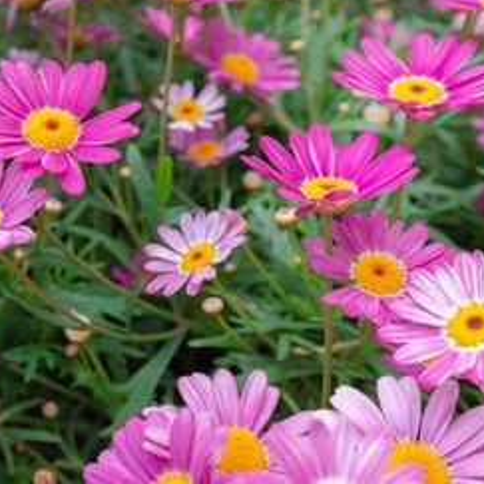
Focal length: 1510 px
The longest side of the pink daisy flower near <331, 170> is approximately 4.3cm.
